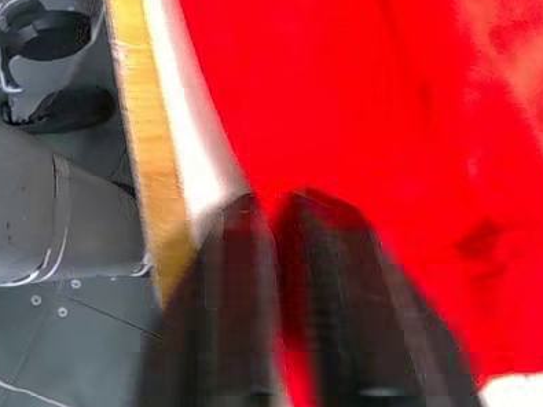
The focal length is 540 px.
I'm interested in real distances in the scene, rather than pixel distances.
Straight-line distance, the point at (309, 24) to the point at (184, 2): 0.027 meters.
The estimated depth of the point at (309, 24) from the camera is 0.114 meters.
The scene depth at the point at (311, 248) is 0.079 meters.
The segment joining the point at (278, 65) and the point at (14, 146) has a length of 0.223 meters.
